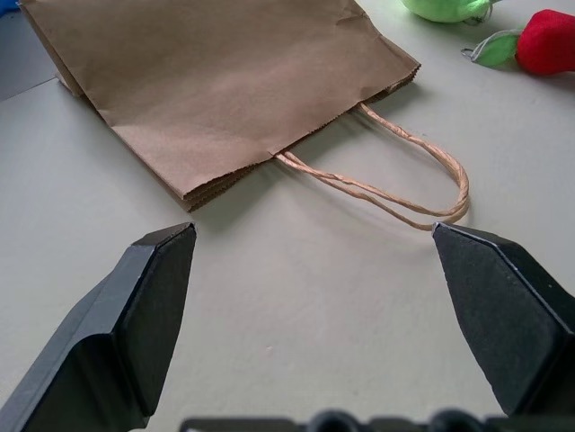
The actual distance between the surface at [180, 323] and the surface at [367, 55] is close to 22 cm.
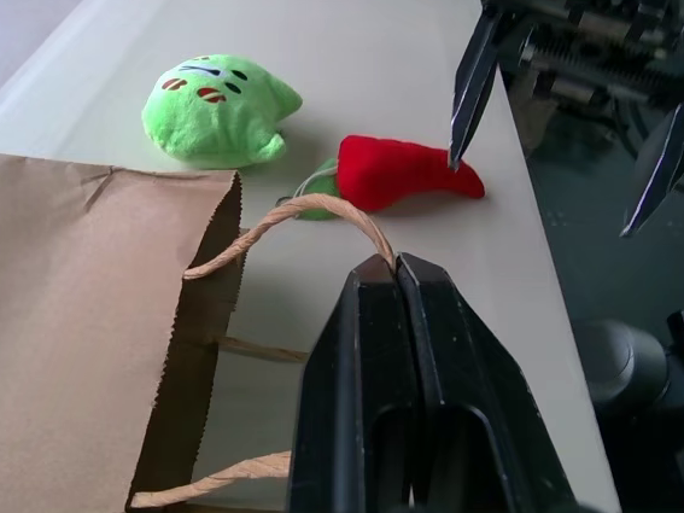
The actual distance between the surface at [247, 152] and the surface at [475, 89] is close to 13 cm.
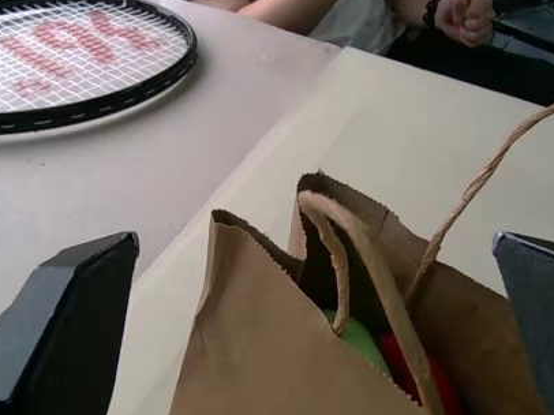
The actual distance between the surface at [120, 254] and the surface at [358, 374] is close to 10 cm.
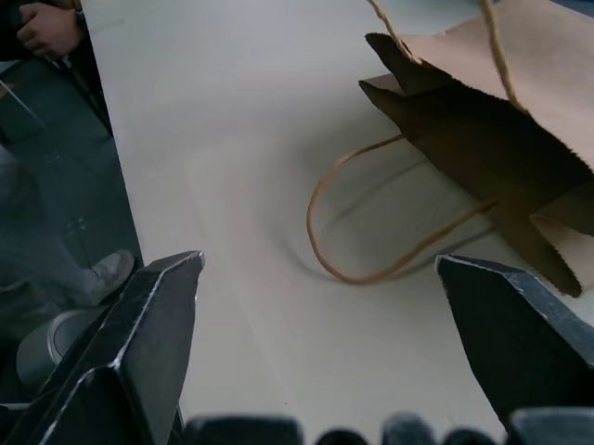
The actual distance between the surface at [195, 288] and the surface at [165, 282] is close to 2 cm.
